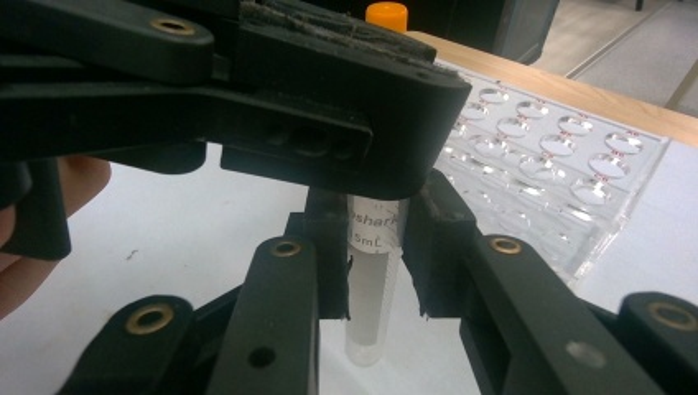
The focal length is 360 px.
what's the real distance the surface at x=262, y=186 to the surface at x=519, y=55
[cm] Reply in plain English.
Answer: Close to 173.1 cm.
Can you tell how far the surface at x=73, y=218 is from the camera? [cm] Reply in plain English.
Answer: About 24.5 cm.
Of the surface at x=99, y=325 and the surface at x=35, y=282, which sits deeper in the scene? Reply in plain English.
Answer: Looks like the surface at x=99, y=325.
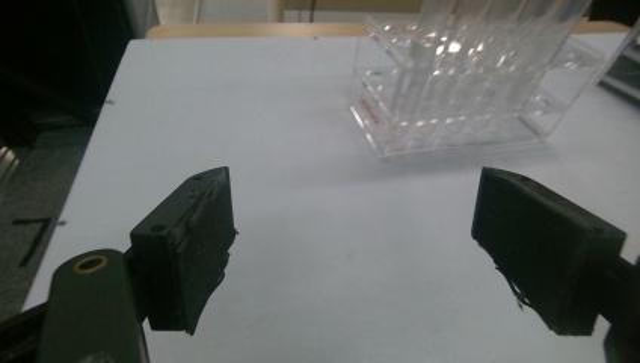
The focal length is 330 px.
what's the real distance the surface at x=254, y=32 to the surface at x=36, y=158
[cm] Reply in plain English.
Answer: Close to 109.2 cm.
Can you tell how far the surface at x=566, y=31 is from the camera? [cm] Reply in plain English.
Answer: About 20.9 cm.
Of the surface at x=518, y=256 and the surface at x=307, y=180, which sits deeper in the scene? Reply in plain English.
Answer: Looks like the surface at x=307, y=180.
